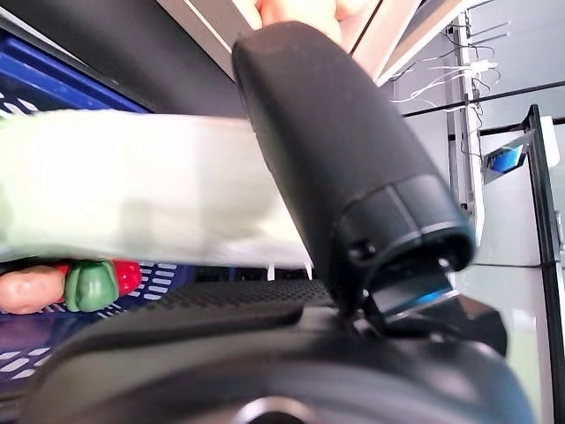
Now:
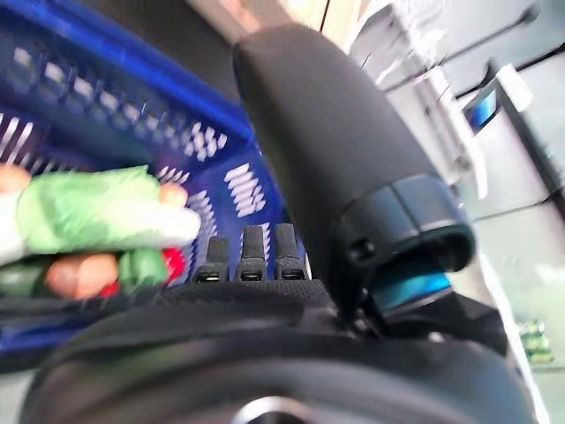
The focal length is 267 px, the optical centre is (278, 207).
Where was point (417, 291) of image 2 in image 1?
moved
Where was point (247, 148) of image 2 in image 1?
hidden
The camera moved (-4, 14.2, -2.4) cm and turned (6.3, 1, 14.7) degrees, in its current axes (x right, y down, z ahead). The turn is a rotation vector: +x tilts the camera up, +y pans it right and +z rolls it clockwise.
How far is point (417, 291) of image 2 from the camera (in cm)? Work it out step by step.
Same point in image 1: it moved, so can't triangulate
Estimated depth ≈ 6.0 cm
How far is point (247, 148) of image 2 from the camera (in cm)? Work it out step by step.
Same point in image 1: hidden, so can't triangulate
Estimated depth ≈ 48.0 cm
